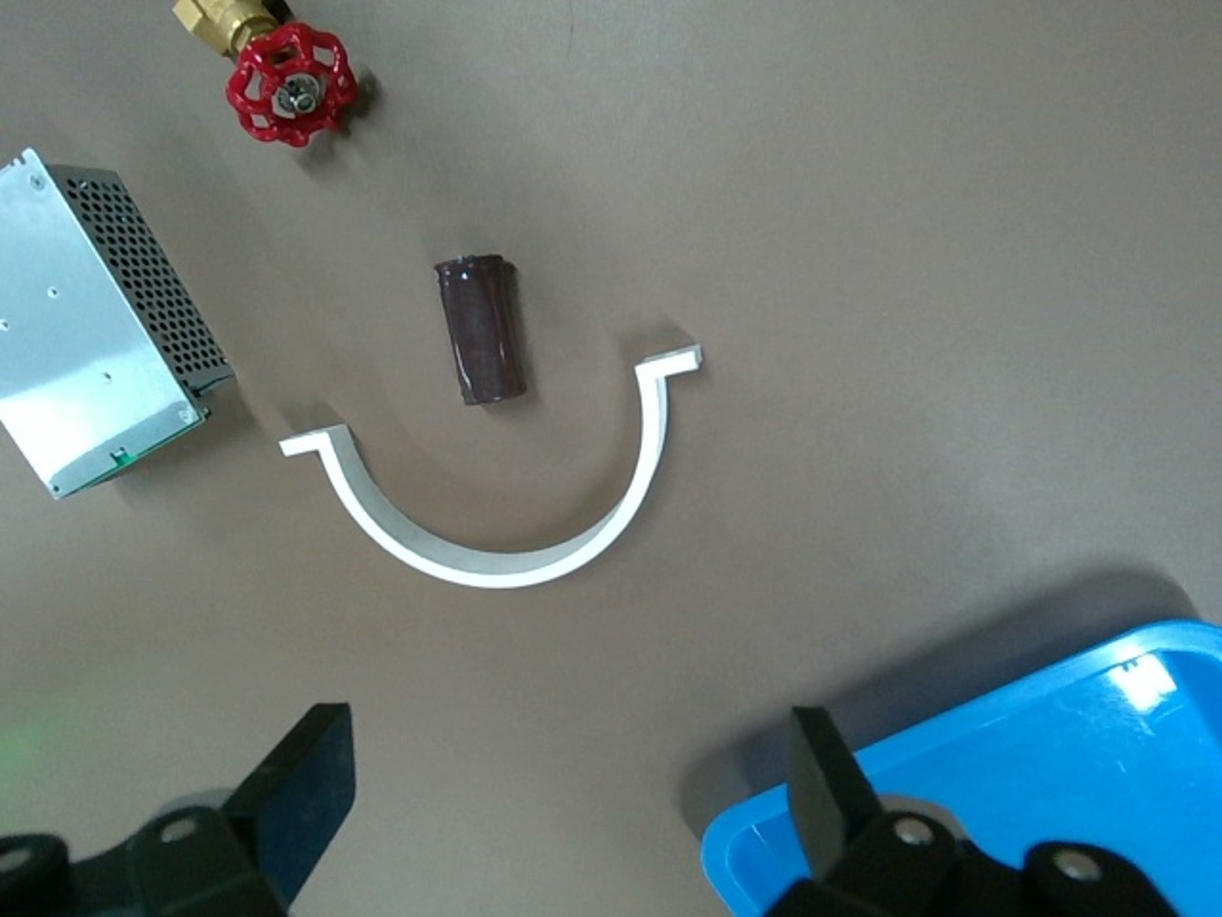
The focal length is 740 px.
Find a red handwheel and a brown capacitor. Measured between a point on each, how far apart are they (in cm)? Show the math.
Red handwheel: at (291, 90), depth ≈ 29.0 cm
Brown capacitor: at (478, 291), depth ≈ 31.3 cm
Offset in the image plane ≈ 10.2 cm
Depth offset = 31.3 - 29.0 = 2.3 cm
Total distance = √(offset in the image plane² + depth offset²) = √(10.2² + 2.3²) = 10.5 cm
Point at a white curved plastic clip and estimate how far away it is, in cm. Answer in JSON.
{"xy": [434, 554], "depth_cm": 35.7}
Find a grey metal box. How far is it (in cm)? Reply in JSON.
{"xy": [111, 358], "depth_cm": 33.0}
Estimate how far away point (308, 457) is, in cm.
37.2
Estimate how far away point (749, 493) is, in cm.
34.3
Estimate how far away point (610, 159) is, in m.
0.311
